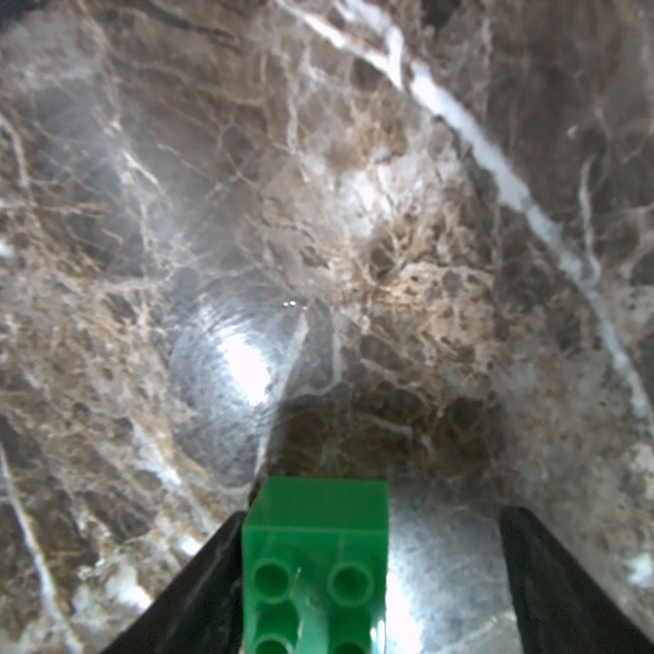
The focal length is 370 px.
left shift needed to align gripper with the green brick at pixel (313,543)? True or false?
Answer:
true
